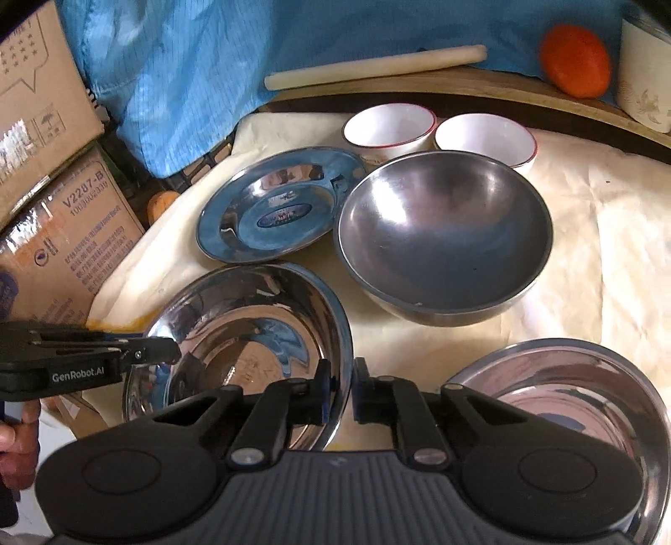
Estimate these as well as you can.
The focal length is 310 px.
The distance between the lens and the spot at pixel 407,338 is 0.183 m.
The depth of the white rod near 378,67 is 0.246 m.
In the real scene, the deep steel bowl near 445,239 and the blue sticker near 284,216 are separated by 0.150 m, point to point.
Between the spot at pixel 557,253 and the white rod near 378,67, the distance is 0.234 m.
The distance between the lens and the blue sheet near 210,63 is 0.241 m.
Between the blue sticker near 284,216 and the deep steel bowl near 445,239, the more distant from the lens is the blue sticker.
